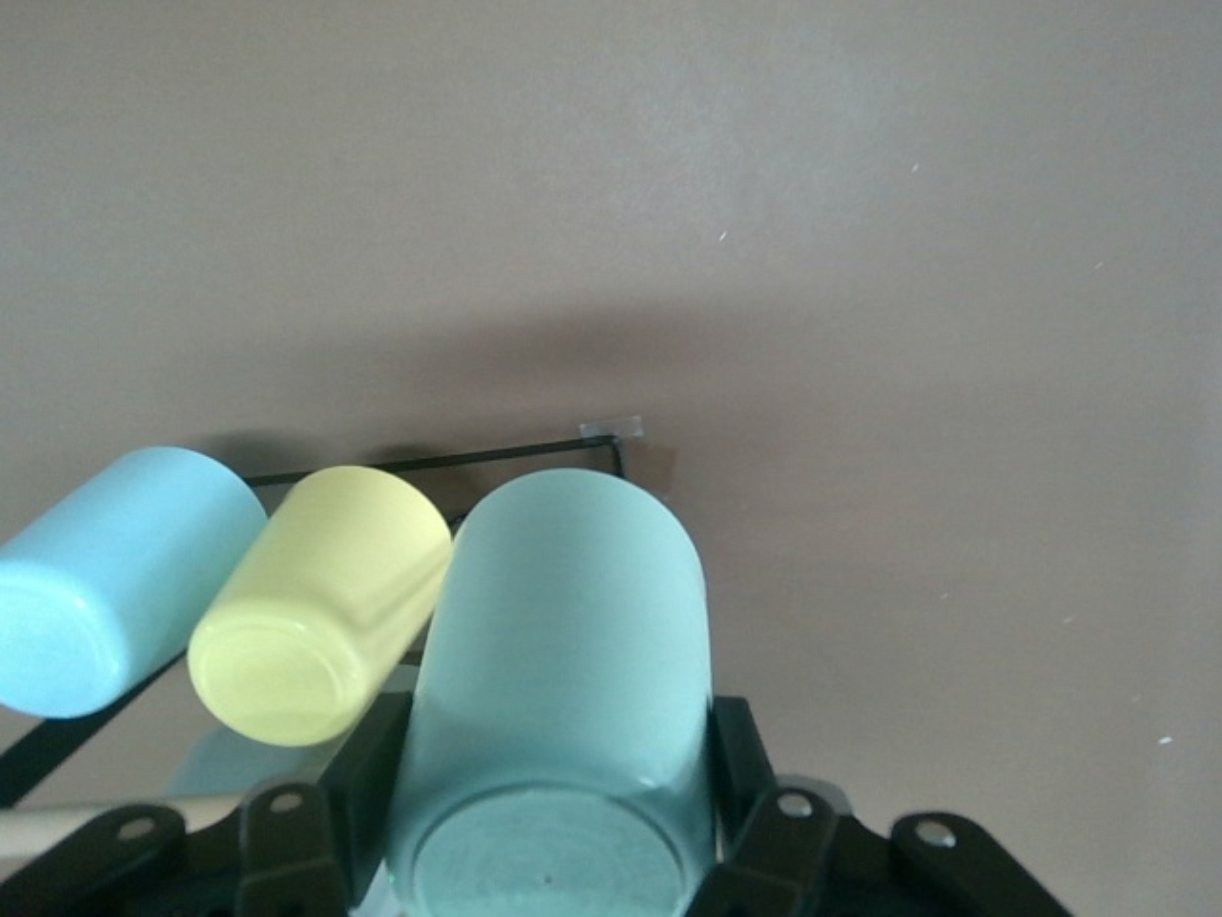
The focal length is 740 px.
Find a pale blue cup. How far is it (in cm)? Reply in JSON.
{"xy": [554, 797], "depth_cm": 11.5}
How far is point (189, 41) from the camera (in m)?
0.322
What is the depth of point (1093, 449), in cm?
36.1
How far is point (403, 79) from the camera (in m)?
0.323
